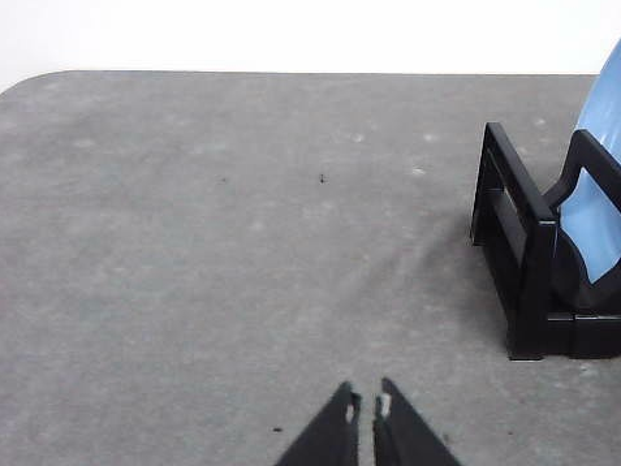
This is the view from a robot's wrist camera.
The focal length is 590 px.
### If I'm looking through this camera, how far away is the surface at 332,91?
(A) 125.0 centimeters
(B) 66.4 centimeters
(B)

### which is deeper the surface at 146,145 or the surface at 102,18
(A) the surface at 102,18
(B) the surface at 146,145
(A)

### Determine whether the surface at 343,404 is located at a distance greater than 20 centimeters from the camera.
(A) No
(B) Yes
(A)

